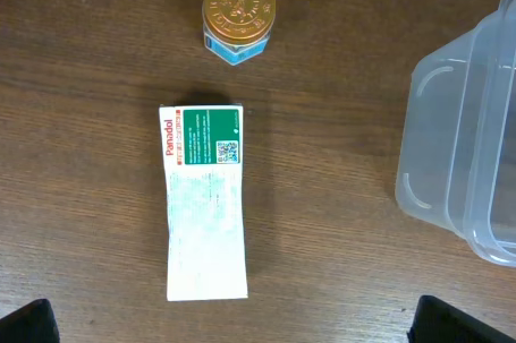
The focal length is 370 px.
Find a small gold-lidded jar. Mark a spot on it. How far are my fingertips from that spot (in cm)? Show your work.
Where the fingertips would meet: at (234, 318), depth ≈ 9.5 cm
Small gold-lidded jar: at (240, 5), depth ≈ 19.8 cm
Ahead = object depth - fingertip depth = 19.8 - 9.5 = 10.3 cm
Right of the fingertips ≈ 0.2 cm
Down from the fingertips ≈ -13.3 cm
Total distance = sqrt(ahead^2 + right^2 + down^2) = sqrt(10.3^2 + 0.2^2 + (-13.3)^2) = 16.8 cm
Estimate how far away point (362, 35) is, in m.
0.25
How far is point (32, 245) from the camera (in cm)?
25.0
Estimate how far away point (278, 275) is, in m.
0.26
